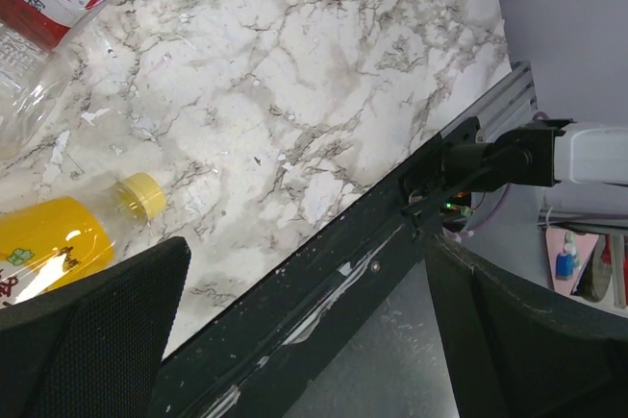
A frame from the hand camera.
The approach depth from the fingertips to the yellow bottle is about 3.1 cm.
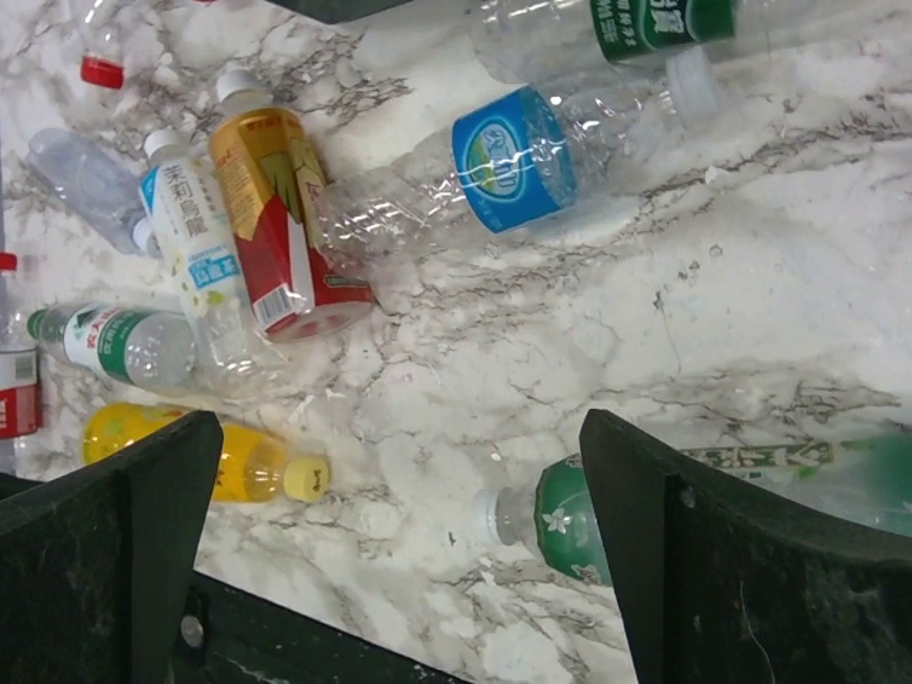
The approach depth from the fingertips to the green bottle at [909, 483] is about 1.8 cm.
